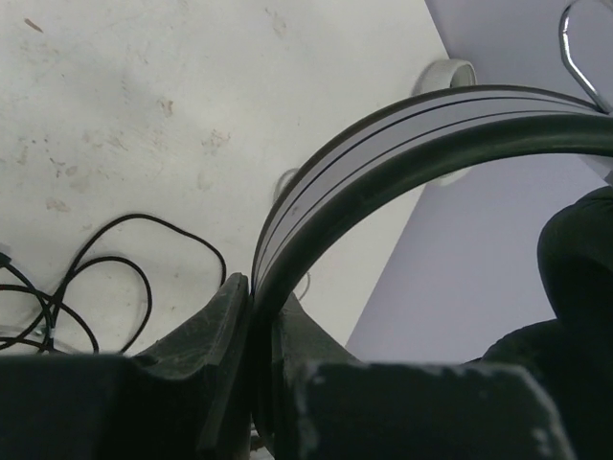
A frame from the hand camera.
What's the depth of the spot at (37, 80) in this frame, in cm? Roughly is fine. Approx. 30 centimeters.
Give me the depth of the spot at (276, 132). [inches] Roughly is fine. Approx. 20 inches.
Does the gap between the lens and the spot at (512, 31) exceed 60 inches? Nope.
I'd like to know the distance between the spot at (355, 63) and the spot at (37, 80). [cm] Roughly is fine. Approx. 40 centimeters.
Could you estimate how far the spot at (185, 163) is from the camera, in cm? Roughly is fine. Approx. 42 centimeters.
